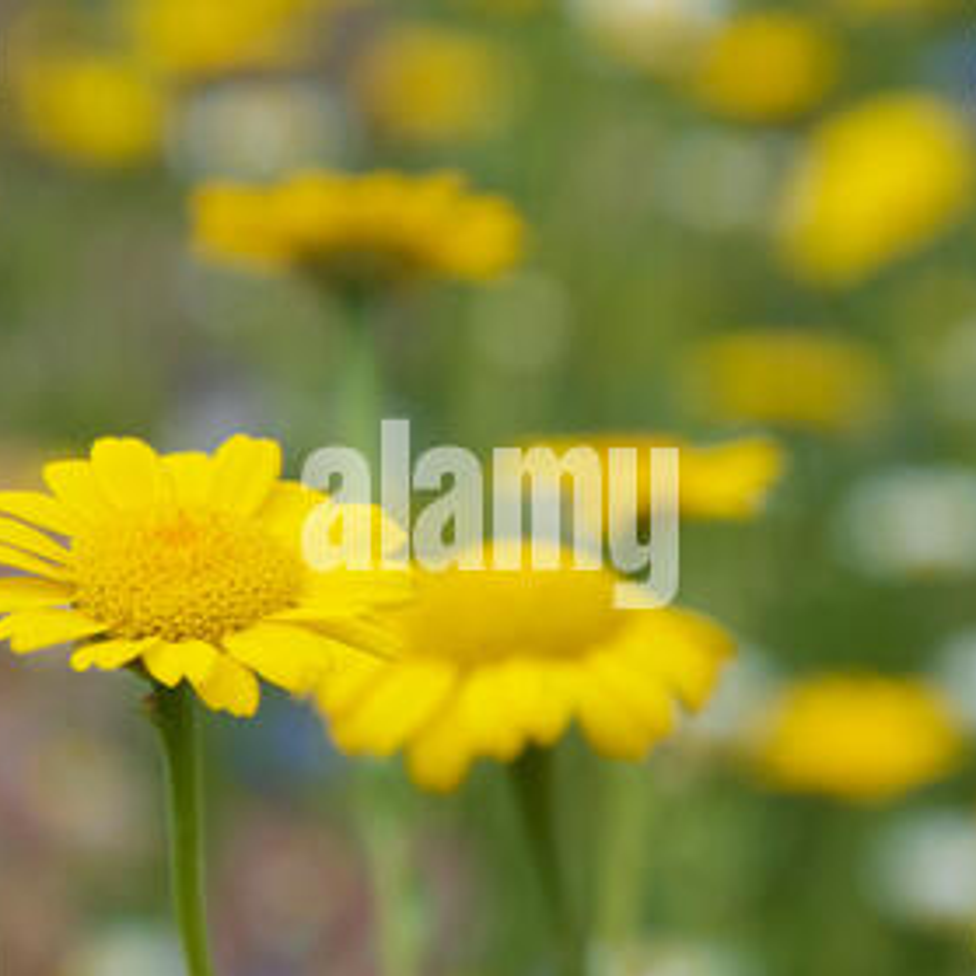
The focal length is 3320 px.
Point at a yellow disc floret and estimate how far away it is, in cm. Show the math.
Location: (183, 575)
Opposite edges: (75, 575), (302, 575)
Apparent size = 302 - 75 = 227 px
Physical size ≈ 1.9 cm
Depth = focal length × physical size / apparent size = 3320 × 1.9 / 227 = 27.8 cm
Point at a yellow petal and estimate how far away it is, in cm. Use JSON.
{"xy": [5, 533], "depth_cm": 27.4}
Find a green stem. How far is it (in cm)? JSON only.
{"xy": [187, 844], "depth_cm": 28.0}
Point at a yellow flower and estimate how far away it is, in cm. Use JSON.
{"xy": [173, 571], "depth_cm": 27.1}
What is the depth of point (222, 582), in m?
0.27
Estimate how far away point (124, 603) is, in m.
0.27
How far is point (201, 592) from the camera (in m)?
0.27
